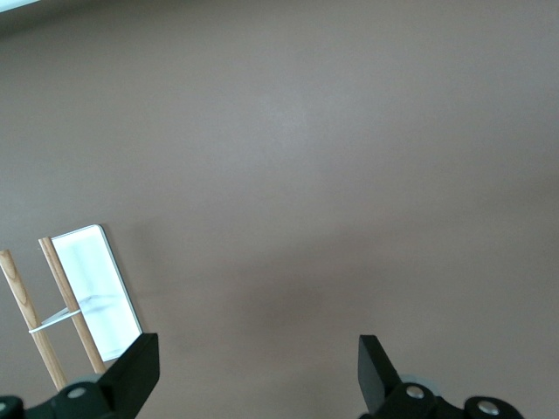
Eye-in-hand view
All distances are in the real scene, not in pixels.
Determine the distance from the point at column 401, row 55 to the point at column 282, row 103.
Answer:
In the real scene, the point at column 401, row 55 and the point at column 282, row 103 are separated by 0.203m, point to point.
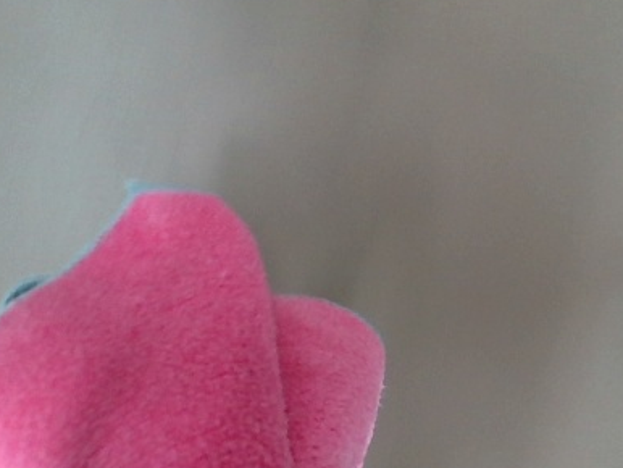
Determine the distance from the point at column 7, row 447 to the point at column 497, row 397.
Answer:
In the real scene, the point at column 7, row 447 and the point at column 497, row 397 are separated by 0.414m, point to point.
